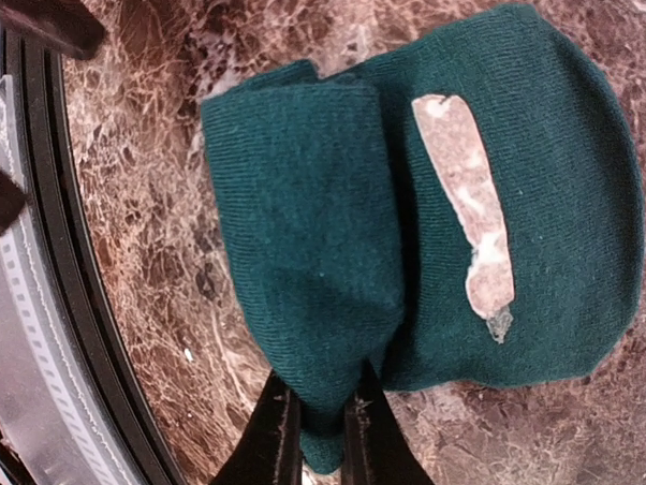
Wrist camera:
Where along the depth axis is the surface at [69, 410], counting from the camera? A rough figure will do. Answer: 19 cm
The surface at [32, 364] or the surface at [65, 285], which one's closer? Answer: the surface at [65, 285]
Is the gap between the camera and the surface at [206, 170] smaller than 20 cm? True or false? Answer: true
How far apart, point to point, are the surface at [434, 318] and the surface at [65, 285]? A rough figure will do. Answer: 17 cm
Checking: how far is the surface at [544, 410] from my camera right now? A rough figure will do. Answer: 8 cm
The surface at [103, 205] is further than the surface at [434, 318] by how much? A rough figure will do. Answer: 5 cm
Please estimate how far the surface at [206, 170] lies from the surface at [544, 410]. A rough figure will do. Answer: 12 cm
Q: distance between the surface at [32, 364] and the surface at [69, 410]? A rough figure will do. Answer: 5 cm
